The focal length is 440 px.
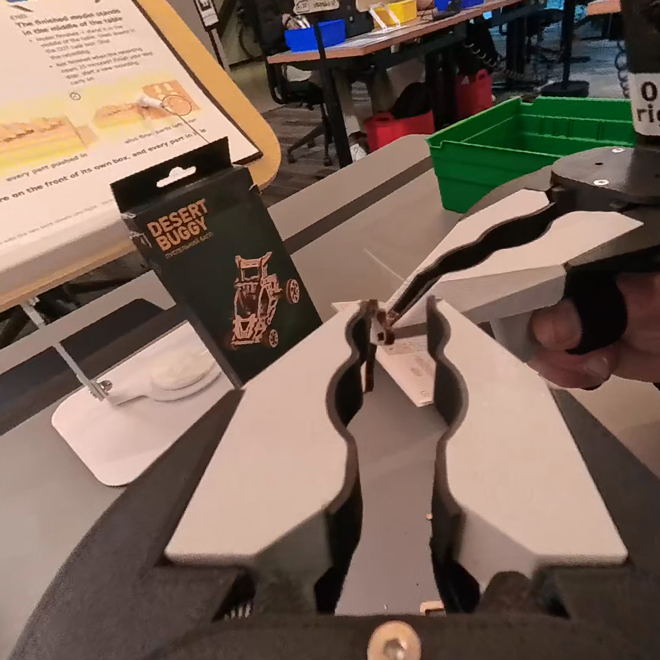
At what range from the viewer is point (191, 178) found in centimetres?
35.3

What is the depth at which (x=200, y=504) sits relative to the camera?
7.3 centimetres

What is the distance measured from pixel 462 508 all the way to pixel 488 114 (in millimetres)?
698

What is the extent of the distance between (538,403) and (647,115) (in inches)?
7.12

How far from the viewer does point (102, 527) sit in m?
0.072

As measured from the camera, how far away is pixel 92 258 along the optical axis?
34.4 centimetres

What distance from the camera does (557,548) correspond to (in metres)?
0.058

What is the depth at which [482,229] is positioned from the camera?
17.6 cm

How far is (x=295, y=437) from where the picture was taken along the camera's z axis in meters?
0.084

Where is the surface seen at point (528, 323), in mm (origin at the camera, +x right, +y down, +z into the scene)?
(82, -2, 168)

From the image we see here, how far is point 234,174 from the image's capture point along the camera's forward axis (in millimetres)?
351

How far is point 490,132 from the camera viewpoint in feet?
2.106

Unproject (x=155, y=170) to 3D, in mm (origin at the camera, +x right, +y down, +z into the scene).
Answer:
(-115, -108, 328)

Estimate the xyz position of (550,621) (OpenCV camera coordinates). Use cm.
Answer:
(2.6, 3.5, 4.7)
